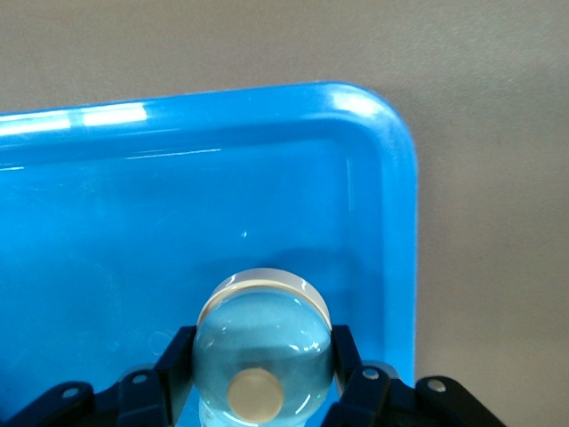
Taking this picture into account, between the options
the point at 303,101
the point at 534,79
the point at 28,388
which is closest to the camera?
the point at 303,101

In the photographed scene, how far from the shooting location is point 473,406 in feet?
0.311

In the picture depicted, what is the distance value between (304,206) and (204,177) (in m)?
0.053

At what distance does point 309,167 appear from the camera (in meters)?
0.169

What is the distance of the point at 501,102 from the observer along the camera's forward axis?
0.161 meters

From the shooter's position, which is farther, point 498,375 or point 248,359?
point 498,375

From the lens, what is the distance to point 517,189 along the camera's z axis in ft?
0.563

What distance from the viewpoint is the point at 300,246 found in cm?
18.0

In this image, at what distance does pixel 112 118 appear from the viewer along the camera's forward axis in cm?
13.3

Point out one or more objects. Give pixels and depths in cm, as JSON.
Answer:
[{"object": "bell", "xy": [262, 356], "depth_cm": 11.8}]

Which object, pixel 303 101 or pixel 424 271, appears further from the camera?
pixel 424 271

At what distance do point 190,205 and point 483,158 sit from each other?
148 mm

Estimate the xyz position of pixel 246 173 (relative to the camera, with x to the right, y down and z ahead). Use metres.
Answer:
(-0.020, -0.021, 0.171)

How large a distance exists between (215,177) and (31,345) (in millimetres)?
156

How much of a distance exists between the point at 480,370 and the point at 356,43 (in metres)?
0.194

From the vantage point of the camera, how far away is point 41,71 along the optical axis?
16.4 centimetres

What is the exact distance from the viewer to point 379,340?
167 millimetres

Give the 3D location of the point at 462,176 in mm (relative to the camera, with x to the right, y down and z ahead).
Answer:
(88, -19, 171)
